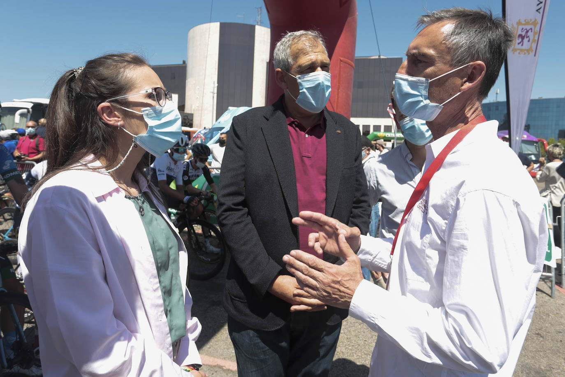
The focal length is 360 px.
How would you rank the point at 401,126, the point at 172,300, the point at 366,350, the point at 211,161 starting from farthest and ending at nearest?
the point at 211,161 > the point at 366,350 > the point at 401,126 > the point at 172,300

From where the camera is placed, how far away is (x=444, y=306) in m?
1.12

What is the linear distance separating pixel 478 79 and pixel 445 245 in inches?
26.0

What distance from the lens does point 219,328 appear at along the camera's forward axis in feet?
13.4

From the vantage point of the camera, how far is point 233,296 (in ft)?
6.06

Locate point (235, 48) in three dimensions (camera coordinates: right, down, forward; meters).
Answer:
(-6.76, -20.10, 51.59)

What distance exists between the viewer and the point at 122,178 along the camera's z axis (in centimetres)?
159

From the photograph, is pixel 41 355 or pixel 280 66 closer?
pixel 41 355

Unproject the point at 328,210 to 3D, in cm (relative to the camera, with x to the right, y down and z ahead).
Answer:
(24, 11, 190)

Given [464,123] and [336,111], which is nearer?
[464,123]

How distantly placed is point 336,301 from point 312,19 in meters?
3.80

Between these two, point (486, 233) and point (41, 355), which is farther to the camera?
point (41, 355)

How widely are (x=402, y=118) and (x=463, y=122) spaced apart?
5.36 feet

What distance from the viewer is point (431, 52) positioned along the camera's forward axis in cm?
142

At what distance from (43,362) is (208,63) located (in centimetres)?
5454

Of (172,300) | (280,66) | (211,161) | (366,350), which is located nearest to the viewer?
(172,300)

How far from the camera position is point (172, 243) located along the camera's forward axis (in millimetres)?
1605

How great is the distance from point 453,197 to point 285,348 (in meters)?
1.19

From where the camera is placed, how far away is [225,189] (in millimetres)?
1818

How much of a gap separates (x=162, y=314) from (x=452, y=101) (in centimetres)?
140

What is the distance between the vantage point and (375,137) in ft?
62.7

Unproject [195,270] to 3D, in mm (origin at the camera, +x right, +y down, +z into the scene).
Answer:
(-1350, 1267, 5578)

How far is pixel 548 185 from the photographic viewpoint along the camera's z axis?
7.69 m
